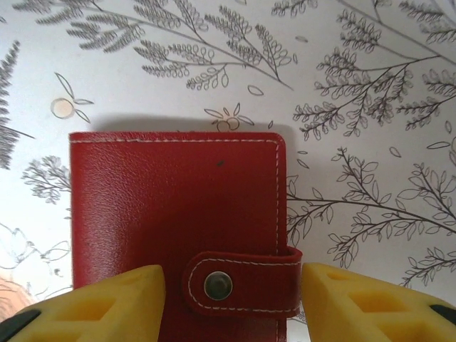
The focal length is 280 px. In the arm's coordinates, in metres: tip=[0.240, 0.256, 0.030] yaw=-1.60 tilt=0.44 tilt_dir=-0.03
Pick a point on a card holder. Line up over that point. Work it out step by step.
Card holder: pixel (178, 228)
Spot straight below the gripper: (233, 276)
Gap right in the image: about -0.018 m
Gap up in the image: about 0.016 m
Image right, in the arm's axes = (cos(yaw), sin(yaw)) = (cos(-1.60), sin(-1.60)) = (-0.029, -1.000)
Image up, in the arm's axes = (-sin(yaw), cos(yaw)) = (1.000, -0.029)
Move = gap right * image right + gap up * image up = -0.018 * (-0.029, -1.000) + 0.016 * (1.000, -0.029) = (0.017, 0.018) m
Target = tip + move = (0.240, 0.256) + (0.017, 0.018) = (0.257, 0.274) m
Distance to move = sqrt(0.017^2 + 0.018^2) = 0.025 m
Lined up before moving (within 0.02 m)? 0.025 >= 0.02, so no
